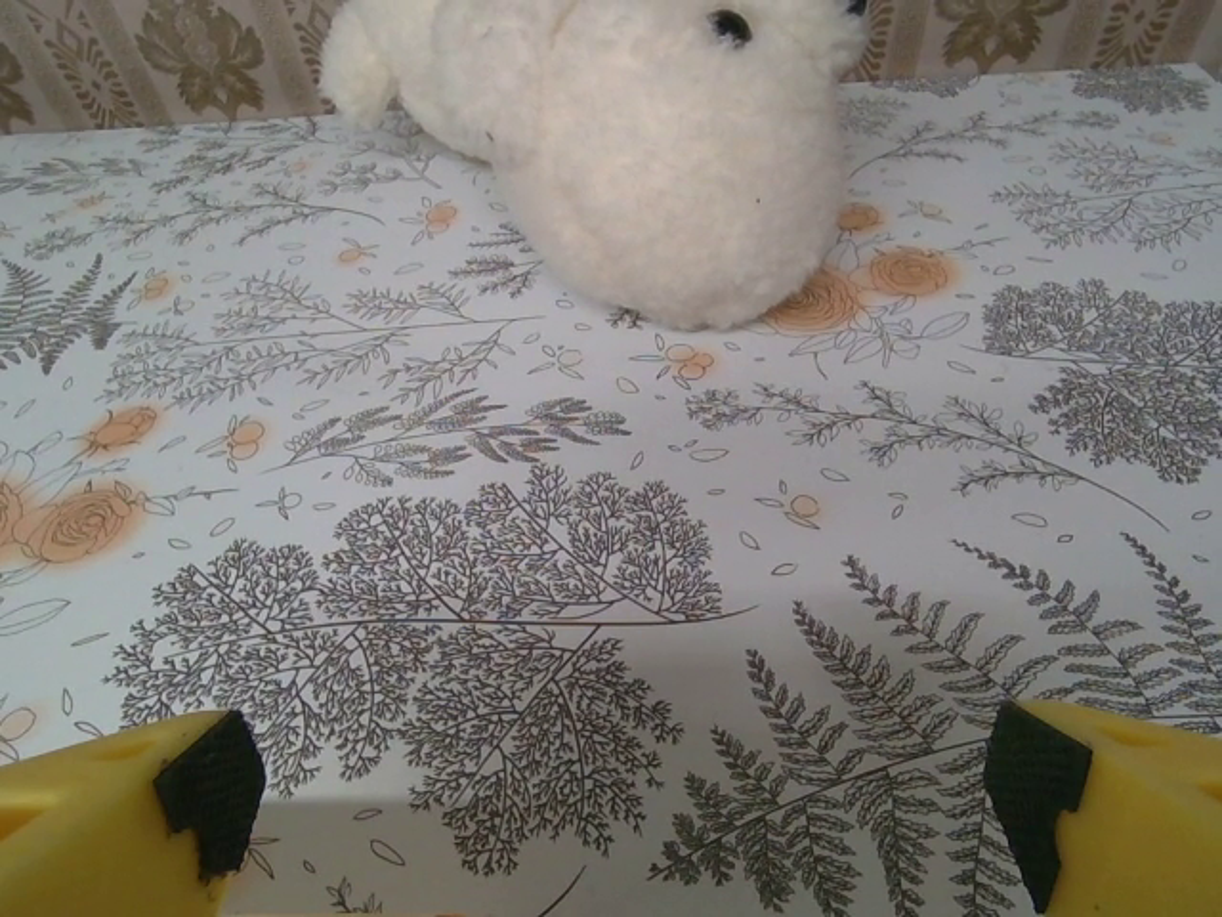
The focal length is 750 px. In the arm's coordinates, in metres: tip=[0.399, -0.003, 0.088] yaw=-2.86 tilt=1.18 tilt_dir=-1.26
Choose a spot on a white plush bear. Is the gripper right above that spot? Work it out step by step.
White plush bear: at (659, 134)
Where the gripper would land: (651, 888)
Error right in the image: about 0.012 m
Error up in the image: about 0.160 m
Image right, in the arm's axes = (cos(yaw), sin(yaw)) = (cos(-2.86), sin(-2.86)) = (-0.961, -0.278)
Image up, in the arm's axes = (-sin(yaw), cos(yaw)) = (0.278, -0.961)
Move = error right * image right + error up * image up = 0.012 * (-0.961, -0.278) + 0.160 * (0.278, -0.961) = (0.033, -0.157) m
New position = tip + move = (0.399, -0.003) + (0.033, -0.157) = (0.432, -0.160) m
Distance to move = sqrt(0.033^2 + (-0.157)^2) = 0.160 m
Lined up (within 0.02 m)? 0.160 >= 0.02, so no
